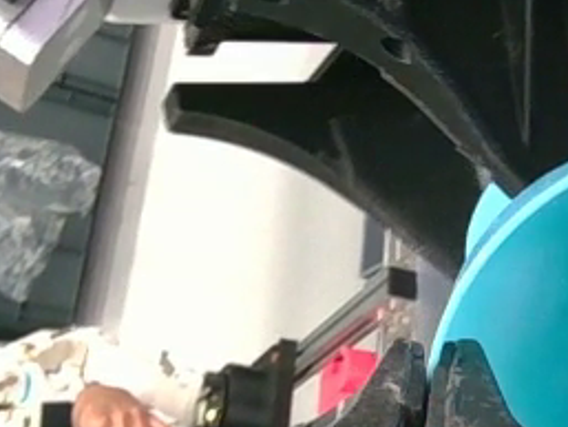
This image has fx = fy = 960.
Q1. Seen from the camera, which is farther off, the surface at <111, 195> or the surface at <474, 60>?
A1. The surface at <111, 195> is further.

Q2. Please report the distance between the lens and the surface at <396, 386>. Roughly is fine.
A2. I'd estimate 0.1 m.

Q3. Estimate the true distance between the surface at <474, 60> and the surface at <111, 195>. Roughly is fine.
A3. Straight line: 2.2 m.

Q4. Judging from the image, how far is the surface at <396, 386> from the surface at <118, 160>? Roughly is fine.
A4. I'd say 2.3 m.

